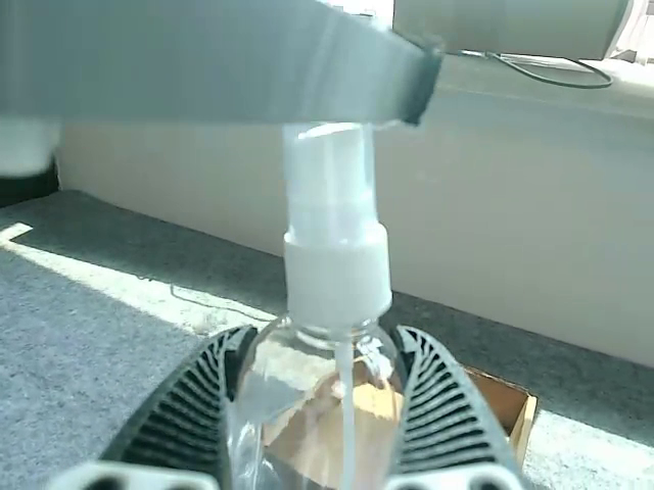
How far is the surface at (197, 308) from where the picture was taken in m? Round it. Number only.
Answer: 0.48
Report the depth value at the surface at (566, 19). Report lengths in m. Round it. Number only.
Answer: 0.33
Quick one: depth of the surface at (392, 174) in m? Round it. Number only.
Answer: 0.50
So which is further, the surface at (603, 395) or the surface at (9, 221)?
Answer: surface at (9, 221)
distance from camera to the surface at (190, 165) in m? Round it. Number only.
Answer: 0.61
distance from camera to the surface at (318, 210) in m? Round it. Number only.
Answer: 0.10
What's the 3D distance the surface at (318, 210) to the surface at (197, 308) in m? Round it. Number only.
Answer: 0.42
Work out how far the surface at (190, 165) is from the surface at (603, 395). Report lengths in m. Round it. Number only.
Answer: 0.53
